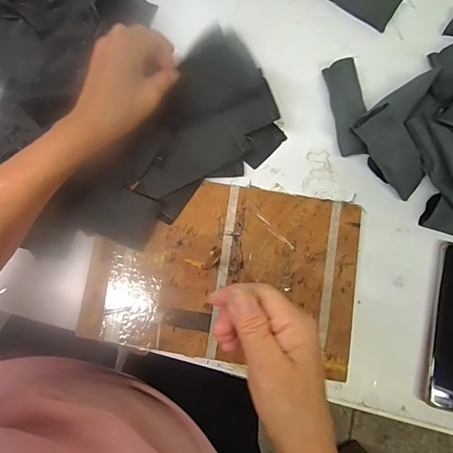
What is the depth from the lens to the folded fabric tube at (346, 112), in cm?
39.3
